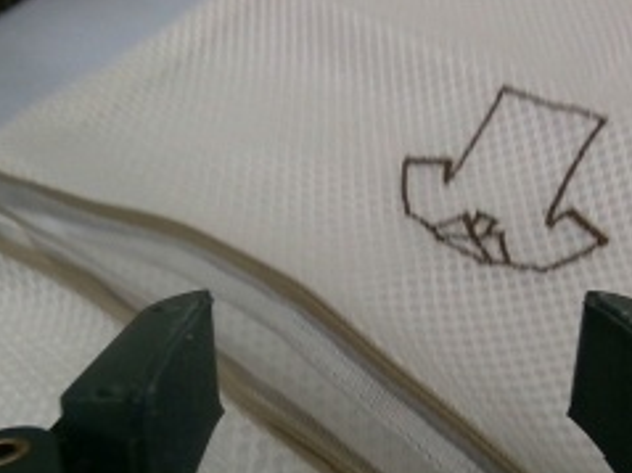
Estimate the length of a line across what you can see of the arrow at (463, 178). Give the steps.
Physical size ≈ 5.0 cm
Edges: (400, 178), (572, 178)
Size in the image = 572 - 400 = 172 px
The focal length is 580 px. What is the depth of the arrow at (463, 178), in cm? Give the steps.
Depth = focal length * physical size / size in the image = 580 * 5.0 / 172 = 16.9 cm
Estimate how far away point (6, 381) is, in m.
0.14
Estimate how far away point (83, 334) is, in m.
0.15
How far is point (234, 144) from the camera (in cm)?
18.6
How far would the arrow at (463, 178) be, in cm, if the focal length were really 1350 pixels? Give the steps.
Depth = focal length * physical size / size in the image = 1350 * 5.0 / 172 = 39.2 cm
